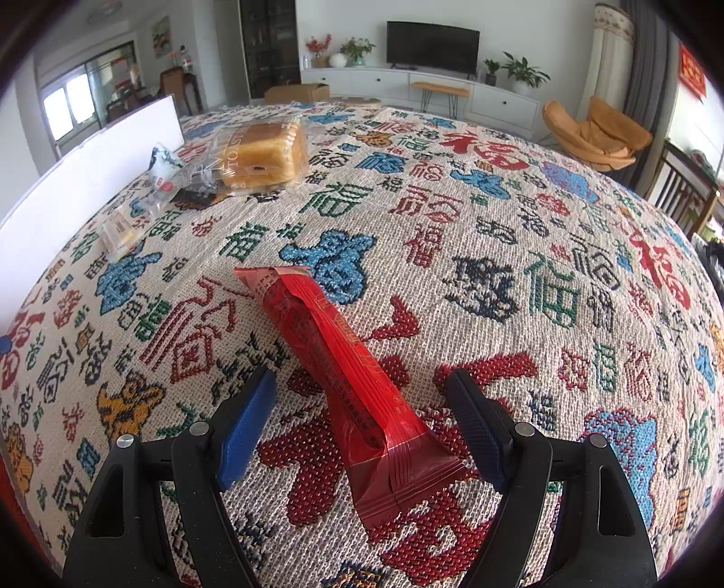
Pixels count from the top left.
How far does pixel (503, 104) lie from the point of view of this shot in inches? around 67.1 inches
How far does pixel (331, 465) lie from the point of view of this shot in inches? around 3.8 inches
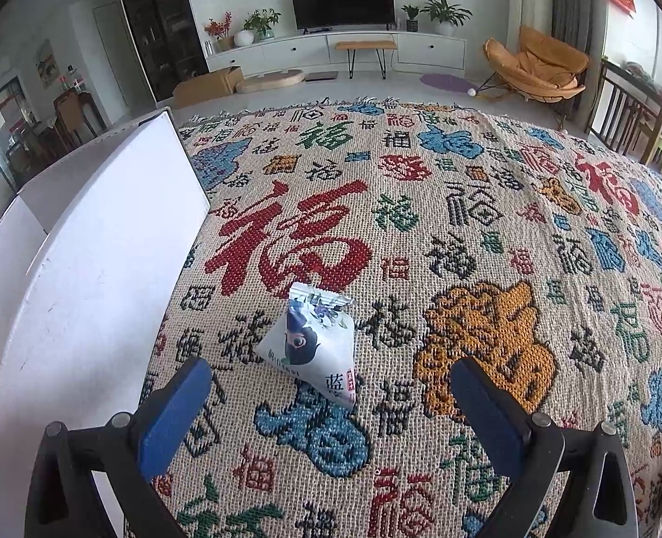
How far does pixel (464, 100) lie from the point of view of this shot in inches? around 59.2 inches
How far does pixel (474, 333) lie from the point of view of this shot in inches? around 5.6 inches
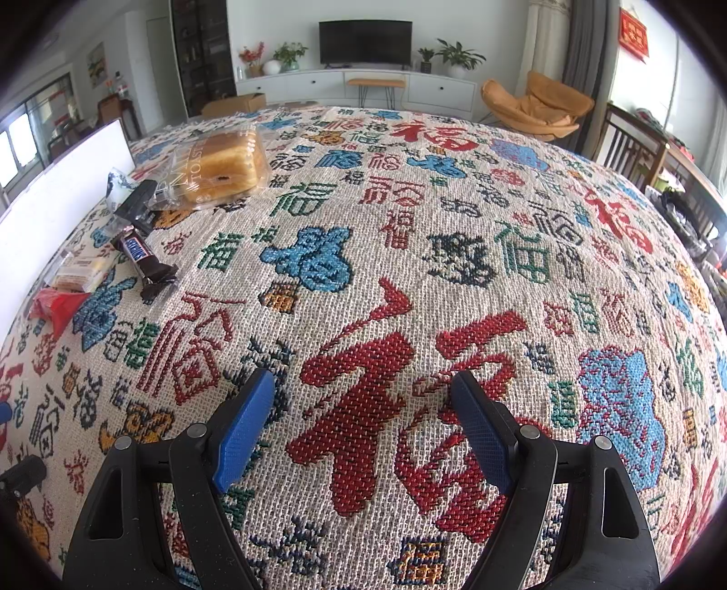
How far does pixel (173, 96) lie from the point of view of this shot in inches? around 89.9 inches
How far does pixel (272, 190) lie from the point of view of this shot in inches? around 8.7 inches
